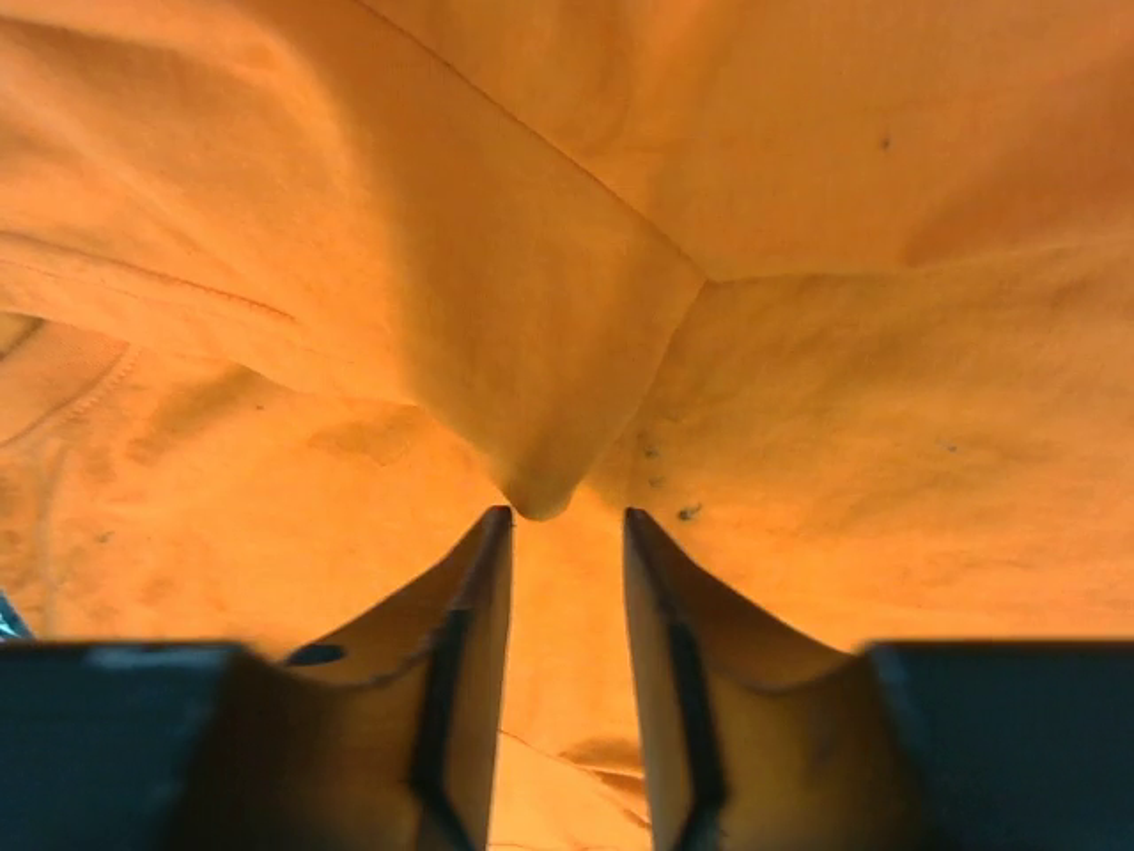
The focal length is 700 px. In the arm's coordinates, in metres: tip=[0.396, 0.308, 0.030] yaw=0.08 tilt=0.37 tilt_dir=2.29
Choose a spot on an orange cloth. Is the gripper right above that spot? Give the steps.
Orange cloth: at (766, 273)
Where the gripper would land: (574, 499)
Offset right in the image ~ 0.034 m
Offset up in the image ~ 0.053 m
Image right, in the arm's axes = (cos(yaw), sin(yaw)) = (cos(0.08), sin(0.08)) = (0.997, 0.080)
Image up, in the arm's axes = (-sin(yaw), cos(yaw)) = (-0.080, 0.997)
Move = offset right * image right + offset up * image up = 0.034 * (0.997, 0.080) + 0.053 * (-0.080, 0.997) = (0.030, 0.056) m
New position = tip + move = (0.396, 0.308) + (0.030, 0.056) = (0.426, 0.364) m
Distance to move = sqrt(0.030**2 + 0.056**2) = 0.064 m
Lined up (within 0.02 m)? 0.064 >= 0.02, so no
